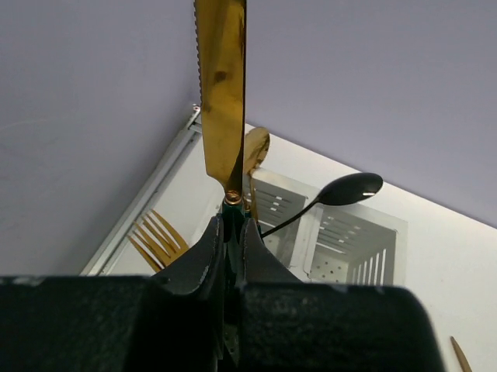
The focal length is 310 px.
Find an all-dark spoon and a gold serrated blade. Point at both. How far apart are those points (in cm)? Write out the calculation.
All-dark spoon: at (351, 189), depth ≈ 25.4 cm
Gold serrated blade: at (220, 18), depth ≈ 8.6 cm
Difference across the image ≈ 10.7 cm
Depth difference = 25.4 - 8.6 = 16.8 cm
Straight-line distance = √(difference across the image² + depth difference²) = √(10.7² + 16.8²) = 19.9 cm
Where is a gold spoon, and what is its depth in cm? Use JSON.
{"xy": [256, 145], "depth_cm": 26.0}
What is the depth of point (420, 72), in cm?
34.6
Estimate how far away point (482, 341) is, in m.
0.379
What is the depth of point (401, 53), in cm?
33.9
